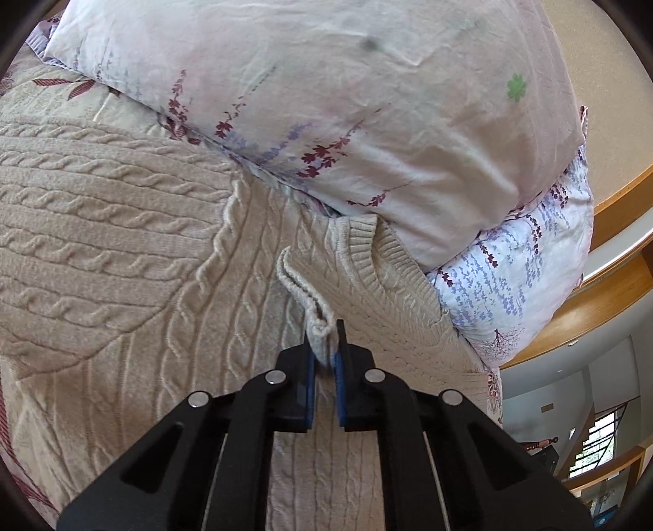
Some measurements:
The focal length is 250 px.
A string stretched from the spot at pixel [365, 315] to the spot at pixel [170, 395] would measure one hundred fifty-two millimetres.
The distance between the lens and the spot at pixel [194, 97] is one hundred seven millimetres.
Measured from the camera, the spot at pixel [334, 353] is ninety-eight millimetres away.
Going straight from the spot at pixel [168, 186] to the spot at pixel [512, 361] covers one thousand eight hundred ninety-four millimetres.
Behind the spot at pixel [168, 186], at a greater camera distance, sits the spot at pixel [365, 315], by eighty-six millimetres.
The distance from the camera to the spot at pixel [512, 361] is one thousand two hundred fifty millimetres.
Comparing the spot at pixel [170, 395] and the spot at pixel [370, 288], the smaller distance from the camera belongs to the spot at pixel [170, 395].
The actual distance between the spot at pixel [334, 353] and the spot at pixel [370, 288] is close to one hundred twenty-three millimetres.
